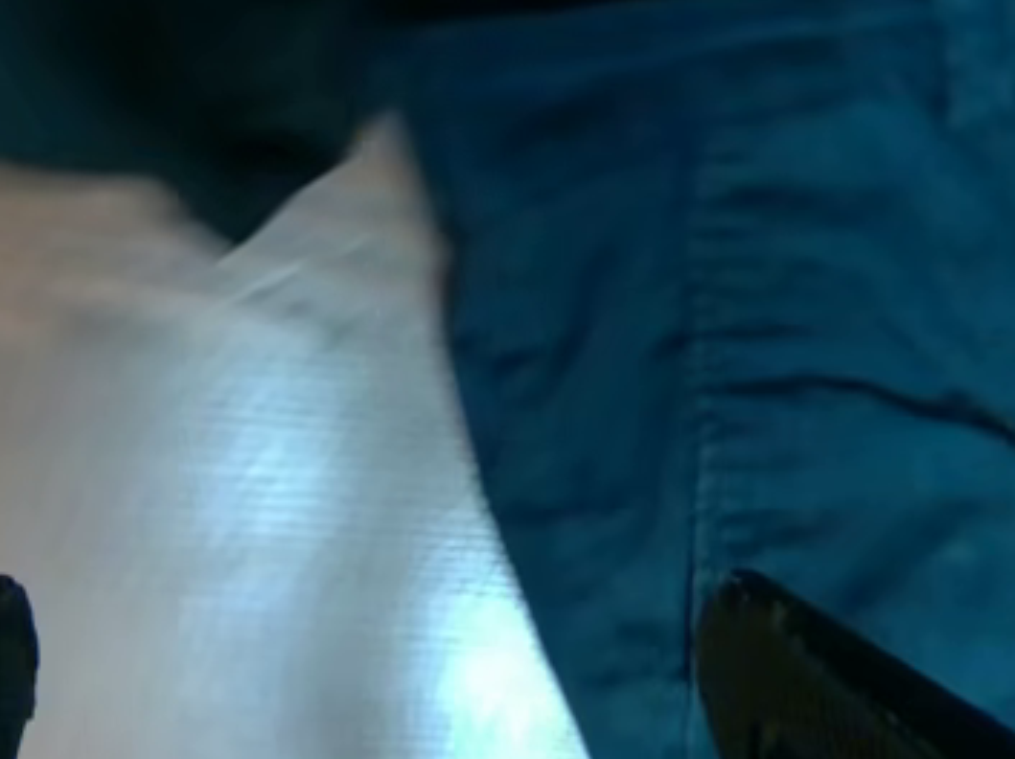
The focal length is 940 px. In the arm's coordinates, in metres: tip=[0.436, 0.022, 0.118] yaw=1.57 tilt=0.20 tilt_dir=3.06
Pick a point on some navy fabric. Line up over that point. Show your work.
Navy fabric: at (858, 199)
Where the gripper would land: (356, 301)
Offset right in the image ≈ 0.112 m
Offset up in the image ≈ 0.025 m
Image right, in the arm's axes = (cos(yaw), sin(yaw)) = (cos(1.57), sin(1.57)) = (0.001, 1.000)
Image up, in the arm's axes = (-sin(yaw), cos(yaw)) = (-1.000, 0.001)
Move = offset right * image right + offset up * image up = 0.112 * (0.001, 1.000) + 0.025 * (-1.000, 0.001) = (-0.025, 0.112) m
Goal = tip + move = (0.436, 0.022) + (-0.025, 0.112) = (0.411, 0.134) m
Length of the move = sqrt((-0.025)^2 + 0.112^2) = 0.115 m
Lined up to begin with (within 0.02 m)? 0.115 >= 0.02, so no
